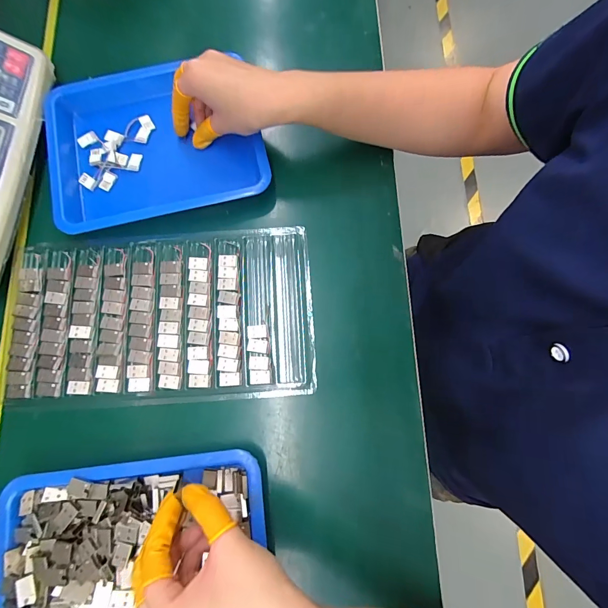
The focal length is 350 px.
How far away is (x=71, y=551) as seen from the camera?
0.891 feet

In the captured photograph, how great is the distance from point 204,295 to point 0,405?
0.209 metres

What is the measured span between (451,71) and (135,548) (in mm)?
494

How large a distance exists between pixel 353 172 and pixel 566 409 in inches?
11.46

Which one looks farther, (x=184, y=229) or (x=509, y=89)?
(x=184, y=229)

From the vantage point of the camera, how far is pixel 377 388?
1.085 feet

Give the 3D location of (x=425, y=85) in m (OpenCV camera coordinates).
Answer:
(0.112, -0.201, 0.325)

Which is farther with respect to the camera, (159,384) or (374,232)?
(374,232)

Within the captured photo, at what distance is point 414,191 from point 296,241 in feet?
2.697

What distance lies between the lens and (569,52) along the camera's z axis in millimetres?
235

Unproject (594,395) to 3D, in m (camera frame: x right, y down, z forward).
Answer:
(0.150, 0.047, 0.182)

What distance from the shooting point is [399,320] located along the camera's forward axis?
1.121 feet

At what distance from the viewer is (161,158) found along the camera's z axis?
0.382 meters

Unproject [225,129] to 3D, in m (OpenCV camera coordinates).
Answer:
(-0.075, -0.167, 0.338)

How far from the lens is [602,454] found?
18.1cm

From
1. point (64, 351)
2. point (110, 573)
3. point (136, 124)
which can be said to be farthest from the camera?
point (136, 124)

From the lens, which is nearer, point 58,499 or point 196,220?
point 58,499

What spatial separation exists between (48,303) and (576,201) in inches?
16.92

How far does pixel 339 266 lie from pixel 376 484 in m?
0.206

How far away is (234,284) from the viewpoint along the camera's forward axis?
13.63 inches

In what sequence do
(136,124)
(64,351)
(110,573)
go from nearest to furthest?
(110,573) < (64,351) < (136,124)

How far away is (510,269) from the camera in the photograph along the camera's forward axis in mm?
233

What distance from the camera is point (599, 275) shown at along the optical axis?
6.93 inches
